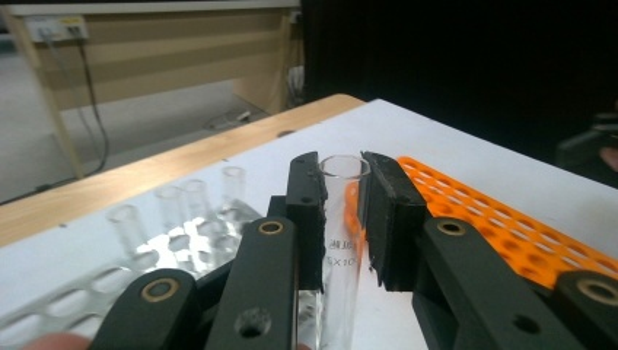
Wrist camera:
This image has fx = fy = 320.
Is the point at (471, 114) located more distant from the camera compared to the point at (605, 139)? yes
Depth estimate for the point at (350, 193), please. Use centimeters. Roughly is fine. 9 centimetres
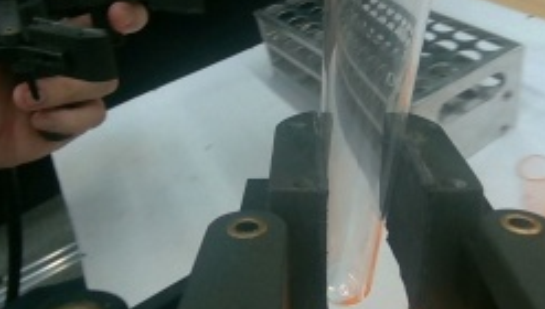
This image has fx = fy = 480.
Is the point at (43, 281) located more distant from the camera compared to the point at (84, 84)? yes
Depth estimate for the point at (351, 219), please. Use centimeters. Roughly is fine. 9 centimetres
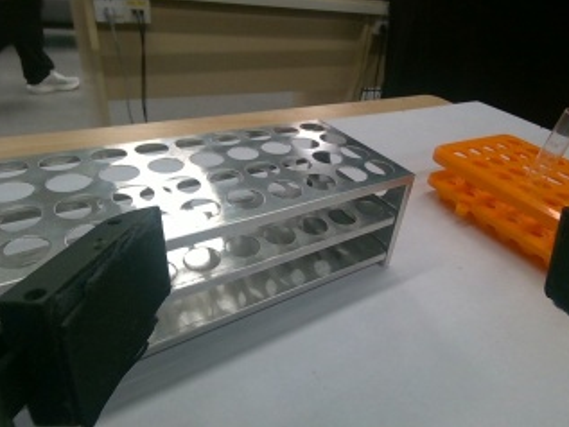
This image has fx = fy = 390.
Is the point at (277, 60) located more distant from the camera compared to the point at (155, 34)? yes
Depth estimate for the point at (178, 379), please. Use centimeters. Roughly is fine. 19 centimetres
